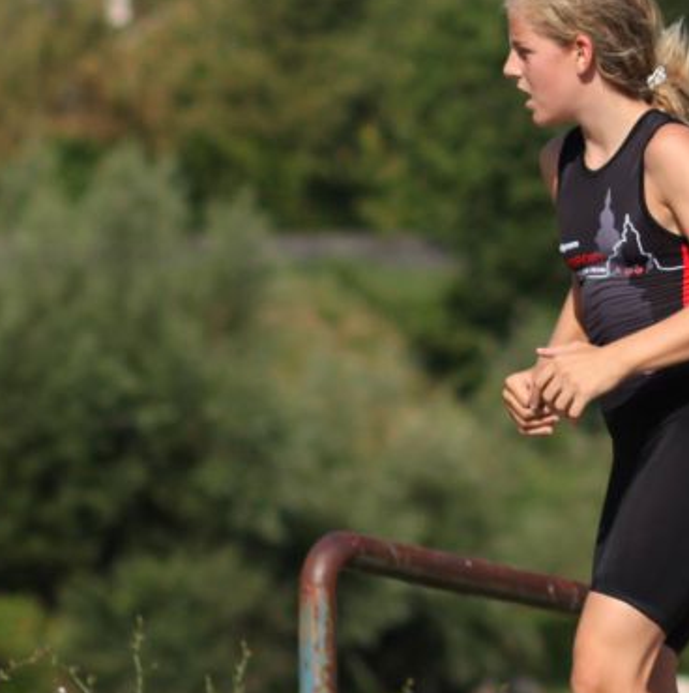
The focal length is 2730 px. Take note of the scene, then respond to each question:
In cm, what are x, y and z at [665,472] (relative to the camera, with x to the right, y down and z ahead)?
(58, 23, 490)

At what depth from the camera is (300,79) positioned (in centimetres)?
5874

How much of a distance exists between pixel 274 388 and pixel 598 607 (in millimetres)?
27737

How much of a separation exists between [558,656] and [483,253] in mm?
12496

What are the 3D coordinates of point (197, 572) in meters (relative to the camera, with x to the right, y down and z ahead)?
(-1.70, 2.62, 31.69)

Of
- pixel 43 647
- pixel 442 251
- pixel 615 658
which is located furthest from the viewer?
pixel 442 251

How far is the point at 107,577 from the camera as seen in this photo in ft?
107

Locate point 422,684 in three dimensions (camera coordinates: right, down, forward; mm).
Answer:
(955, 4167, 33541)

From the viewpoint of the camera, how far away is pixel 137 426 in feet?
106

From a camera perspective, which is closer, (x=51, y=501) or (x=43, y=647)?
(x=43, y=647)

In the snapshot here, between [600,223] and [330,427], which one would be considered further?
[330,427]

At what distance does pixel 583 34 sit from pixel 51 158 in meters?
31.7

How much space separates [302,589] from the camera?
5.59 m

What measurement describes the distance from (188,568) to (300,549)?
1.81 metres

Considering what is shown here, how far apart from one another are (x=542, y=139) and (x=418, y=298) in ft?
13.1

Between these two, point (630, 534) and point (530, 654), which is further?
point (530, 654)

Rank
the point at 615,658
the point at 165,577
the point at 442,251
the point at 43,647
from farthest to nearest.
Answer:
the point at 442,251, the point at 165,577, the point at 43,647, the point at 615,658

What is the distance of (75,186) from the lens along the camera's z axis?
46.7 metres

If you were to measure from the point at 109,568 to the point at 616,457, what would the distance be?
2798 cm

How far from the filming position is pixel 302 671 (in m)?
5.65

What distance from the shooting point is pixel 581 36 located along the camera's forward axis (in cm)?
503

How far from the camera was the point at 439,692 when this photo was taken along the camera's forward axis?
112 ft

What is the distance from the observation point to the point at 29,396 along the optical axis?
32.0 meters
